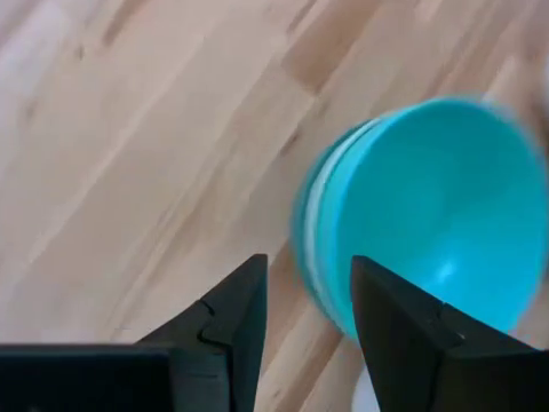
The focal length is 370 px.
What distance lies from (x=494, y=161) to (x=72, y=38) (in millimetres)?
275

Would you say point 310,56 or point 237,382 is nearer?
point 237,382

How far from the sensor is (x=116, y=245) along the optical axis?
0.248 meters

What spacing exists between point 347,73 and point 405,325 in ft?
0.867

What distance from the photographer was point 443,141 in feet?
0.735

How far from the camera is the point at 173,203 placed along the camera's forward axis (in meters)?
0.259

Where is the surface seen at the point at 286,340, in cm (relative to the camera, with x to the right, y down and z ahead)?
(0.9, 10.5, 28.7)

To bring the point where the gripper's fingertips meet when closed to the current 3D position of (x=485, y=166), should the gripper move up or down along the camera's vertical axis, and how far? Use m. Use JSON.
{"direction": "up", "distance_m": 0.045}

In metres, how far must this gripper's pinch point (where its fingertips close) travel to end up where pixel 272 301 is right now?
0.183

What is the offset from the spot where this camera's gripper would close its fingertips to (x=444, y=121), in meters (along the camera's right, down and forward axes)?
(0.086, -0.069, 0.102)

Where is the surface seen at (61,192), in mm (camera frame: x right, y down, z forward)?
(-136, -8, 237)

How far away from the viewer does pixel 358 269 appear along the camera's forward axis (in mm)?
97

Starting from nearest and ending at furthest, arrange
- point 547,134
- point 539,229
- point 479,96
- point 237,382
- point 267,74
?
point 237,382
point 539,229
point 267,74
point 479,96
point 547,134

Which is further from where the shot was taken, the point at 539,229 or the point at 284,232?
the point at 284,232

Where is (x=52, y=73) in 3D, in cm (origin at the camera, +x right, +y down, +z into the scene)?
(-13.9, -8.3, 23.3)

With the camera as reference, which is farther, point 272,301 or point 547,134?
point 547,134

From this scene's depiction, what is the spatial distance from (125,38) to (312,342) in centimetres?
26.0

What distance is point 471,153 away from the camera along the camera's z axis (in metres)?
0.226

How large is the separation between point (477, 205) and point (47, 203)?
279mm

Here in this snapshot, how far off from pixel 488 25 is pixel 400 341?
379mm

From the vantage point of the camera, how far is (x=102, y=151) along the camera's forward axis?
24.4 centimetres

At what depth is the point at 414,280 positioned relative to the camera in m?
0.257

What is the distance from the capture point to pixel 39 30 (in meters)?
0.230

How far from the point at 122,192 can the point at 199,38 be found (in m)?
0.120

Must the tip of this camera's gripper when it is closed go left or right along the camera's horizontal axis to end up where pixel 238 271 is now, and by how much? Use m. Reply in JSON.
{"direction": "left", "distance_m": 0.021}

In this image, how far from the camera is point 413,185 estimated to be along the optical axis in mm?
243

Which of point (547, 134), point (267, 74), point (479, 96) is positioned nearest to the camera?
point (267, 74)
